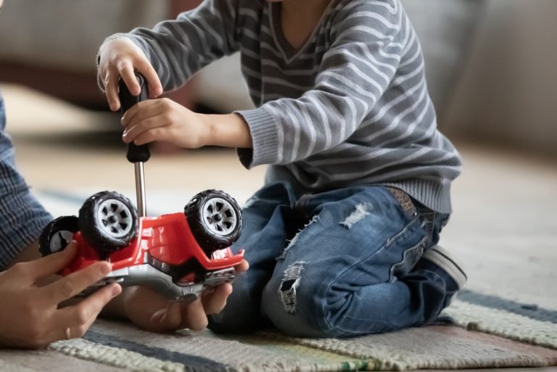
The estimated depth of the toy car seen at 152,242 from the camera is 5.4 ft.
The physical width of the sweater cuff seen at 260,138 comes out to 0.2 ft.
Lengthwise, the toy car seen at 152,242 comes in at around 0.8 ft.
